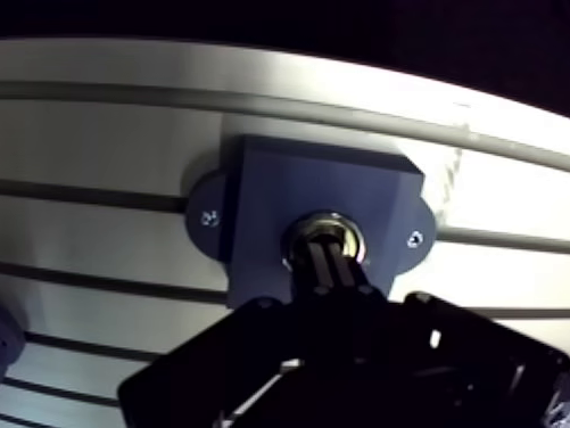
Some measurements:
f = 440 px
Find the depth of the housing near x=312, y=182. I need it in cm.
17.3cm

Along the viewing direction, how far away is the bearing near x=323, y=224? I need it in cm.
17.7cm

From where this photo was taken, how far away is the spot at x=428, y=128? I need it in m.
0.194m

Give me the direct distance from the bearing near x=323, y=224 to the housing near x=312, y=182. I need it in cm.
1.8cm

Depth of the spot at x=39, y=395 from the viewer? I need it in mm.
250mm

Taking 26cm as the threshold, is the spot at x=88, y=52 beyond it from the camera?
no

